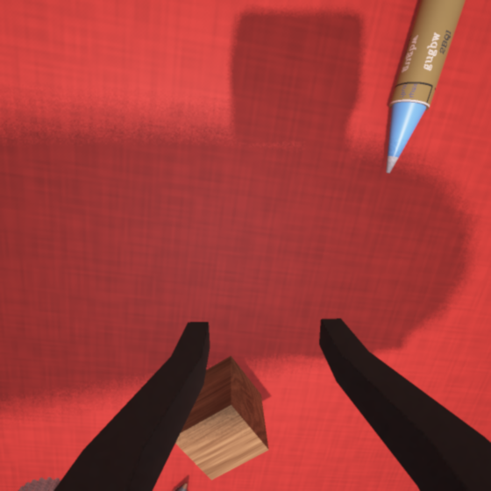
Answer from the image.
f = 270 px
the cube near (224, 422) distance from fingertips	42 millimetres.
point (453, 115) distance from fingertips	128 millimetres.
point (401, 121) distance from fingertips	105 millimetres.
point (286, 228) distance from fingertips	50 millimetres.
